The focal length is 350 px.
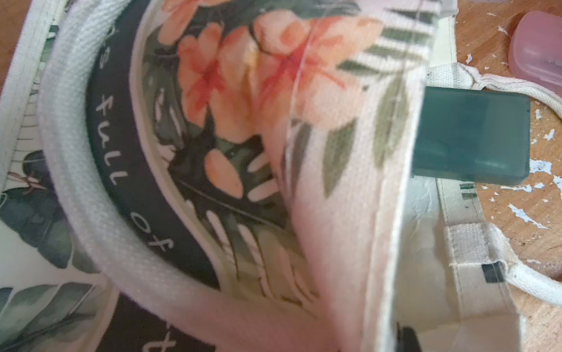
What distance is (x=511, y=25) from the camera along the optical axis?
1.051ft

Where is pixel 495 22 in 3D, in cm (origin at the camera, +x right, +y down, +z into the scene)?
(22.5, -15.3, 32.4)

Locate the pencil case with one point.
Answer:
[473, 140]

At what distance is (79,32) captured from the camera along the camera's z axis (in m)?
0.20

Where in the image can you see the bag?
(244, 87)

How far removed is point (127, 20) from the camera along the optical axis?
0.18 metres

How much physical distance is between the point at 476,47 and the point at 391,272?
330mm

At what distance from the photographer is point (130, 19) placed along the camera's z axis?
18.2 centimetres

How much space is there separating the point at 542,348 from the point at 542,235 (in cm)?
8.4

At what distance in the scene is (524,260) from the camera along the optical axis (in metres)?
0.27

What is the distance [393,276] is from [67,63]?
185 millimetres

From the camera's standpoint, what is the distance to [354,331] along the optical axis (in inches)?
3.01

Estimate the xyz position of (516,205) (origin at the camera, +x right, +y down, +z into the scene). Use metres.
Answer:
(0.208, 0.026, 0.278)

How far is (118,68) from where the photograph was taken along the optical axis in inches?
7.27

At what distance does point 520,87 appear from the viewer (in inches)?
11.72

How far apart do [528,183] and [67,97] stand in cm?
33.3
